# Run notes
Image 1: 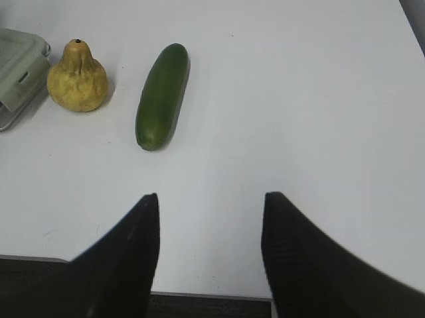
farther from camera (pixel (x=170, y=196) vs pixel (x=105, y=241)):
pixel (x=170, y=196)
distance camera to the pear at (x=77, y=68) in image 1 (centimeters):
39.9
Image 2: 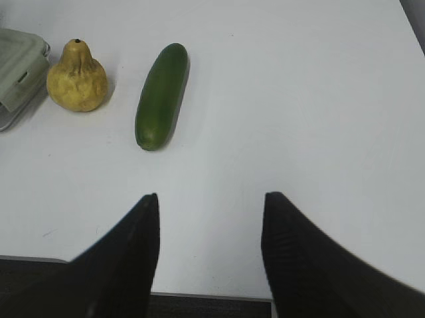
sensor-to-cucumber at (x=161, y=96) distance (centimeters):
40.6
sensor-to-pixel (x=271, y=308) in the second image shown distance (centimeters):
31.8
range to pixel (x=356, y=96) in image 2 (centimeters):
46.0
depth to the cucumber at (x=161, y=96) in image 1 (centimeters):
40.6
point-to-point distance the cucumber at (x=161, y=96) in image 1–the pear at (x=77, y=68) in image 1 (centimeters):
10.5
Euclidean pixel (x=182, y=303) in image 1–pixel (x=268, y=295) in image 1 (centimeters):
8.5
